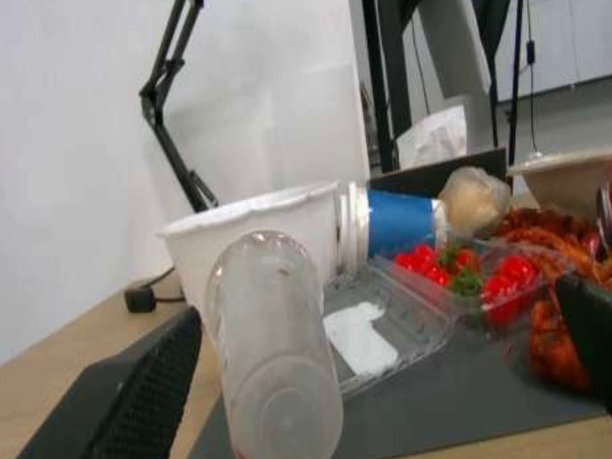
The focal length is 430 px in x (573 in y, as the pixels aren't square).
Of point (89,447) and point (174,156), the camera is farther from point (174,156).
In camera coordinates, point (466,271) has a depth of 36 cm.
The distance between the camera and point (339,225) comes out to 52 cm.
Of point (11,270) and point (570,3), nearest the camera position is point (11,270).
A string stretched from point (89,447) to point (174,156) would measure 72 cm.
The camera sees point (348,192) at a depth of 50 cm.
